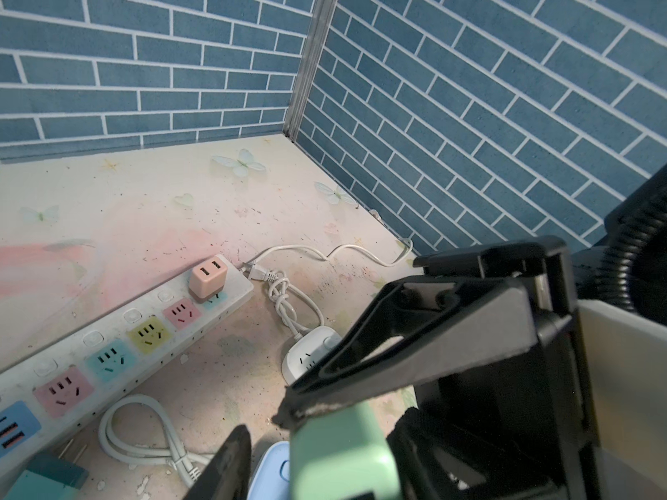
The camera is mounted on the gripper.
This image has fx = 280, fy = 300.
The depth at the spot at pixel (67,171) is 0.442 meters.
The depth at the spot at pixel (242,328) is 0.391 meters.
The depth at the spot at pixel (193,184) is 0.540 meters.
The depth at the spot at pixel (586,338) is 0.093 meters.
The depth at the spot at pixel (420,42) is 0.625 meters.
The depth at the spot at pixel (210,295) is 0.359 meters.
The distance from the camera to the spot at pixel (101,186) is 0.450 meters.
